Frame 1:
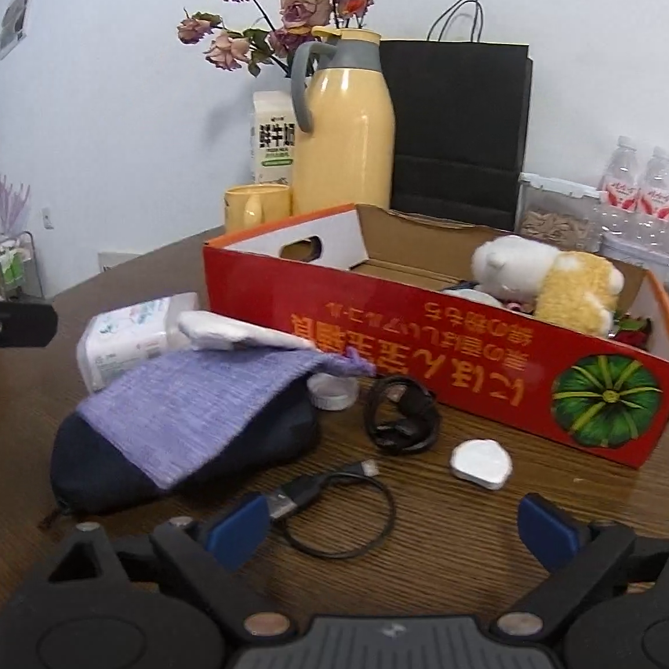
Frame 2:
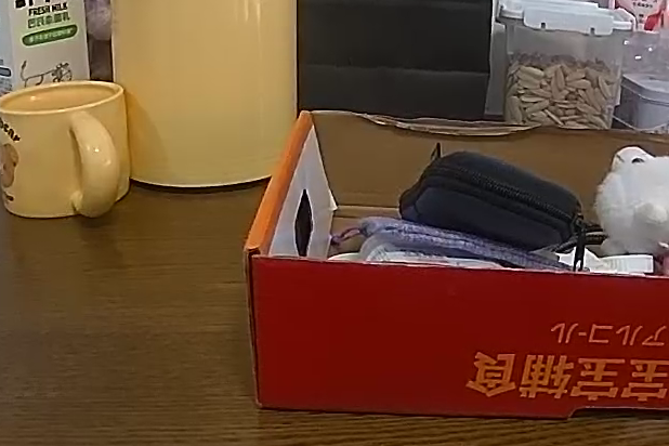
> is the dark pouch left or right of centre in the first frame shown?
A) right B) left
B
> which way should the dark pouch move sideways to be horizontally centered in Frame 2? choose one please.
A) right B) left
B
